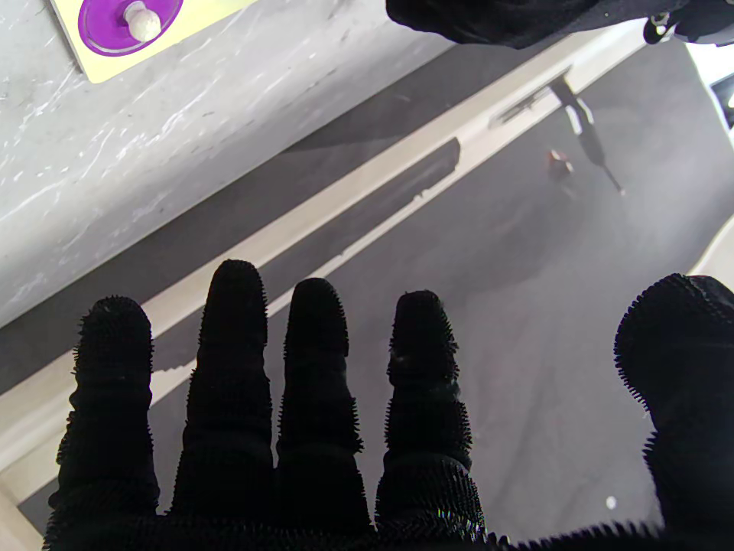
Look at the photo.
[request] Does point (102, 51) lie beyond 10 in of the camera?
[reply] no
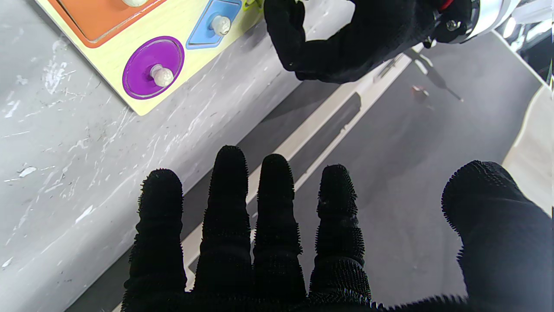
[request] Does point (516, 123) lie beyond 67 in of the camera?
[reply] no
